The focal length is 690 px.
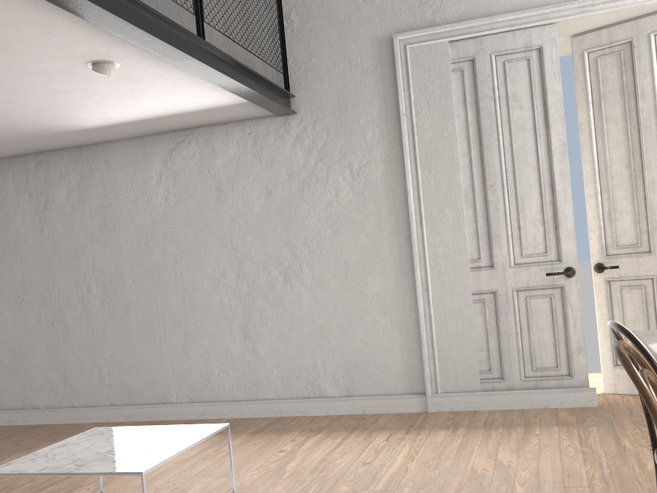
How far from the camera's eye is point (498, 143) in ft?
17.0

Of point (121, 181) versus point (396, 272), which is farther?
point (121, 181)

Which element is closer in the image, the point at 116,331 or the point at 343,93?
the point at 343,93

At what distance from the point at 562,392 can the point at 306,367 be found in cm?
200

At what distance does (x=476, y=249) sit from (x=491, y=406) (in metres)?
1.20

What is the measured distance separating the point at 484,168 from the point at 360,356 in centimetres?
176

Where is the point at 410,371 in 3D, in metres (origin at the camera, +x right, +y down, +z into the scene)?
(0.64, 0.98, 5.37)

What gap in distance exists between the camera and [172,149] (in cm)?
598

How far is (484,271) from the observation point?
17.1ft

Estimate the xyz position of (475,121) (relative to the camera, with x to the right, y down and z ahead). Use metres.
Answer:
(1.12, -0.95, 5.26)

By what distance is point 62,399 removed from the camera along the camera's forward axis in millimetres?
6321

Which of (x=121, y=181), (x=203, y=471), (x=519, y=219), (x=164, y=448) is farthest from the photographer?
(x=121, y=181)

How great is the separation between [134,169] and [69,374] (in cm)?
195

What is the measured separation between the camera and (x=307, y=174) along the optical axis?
562cm

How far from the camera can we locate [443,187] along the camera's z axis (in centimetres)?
529

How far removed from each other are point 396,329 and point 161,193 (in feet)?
7.67

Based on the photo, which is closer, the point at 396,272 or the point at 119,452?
the point at 119,452

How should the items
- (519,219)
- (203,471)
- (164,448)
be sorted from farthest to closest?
1. (519,219)
2. (203,471)
3. (164,448)

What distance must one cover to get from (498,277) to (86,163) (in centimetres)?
373

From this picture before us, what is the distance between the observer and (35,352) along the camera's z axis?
6.40 metres

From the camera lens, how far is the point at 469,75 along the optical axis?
17.3 feet

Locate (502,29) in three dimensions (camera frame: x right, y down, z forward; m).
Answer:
(1.30, -1.61, 5.15)

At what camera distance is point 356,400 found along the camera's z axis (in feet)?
17.9
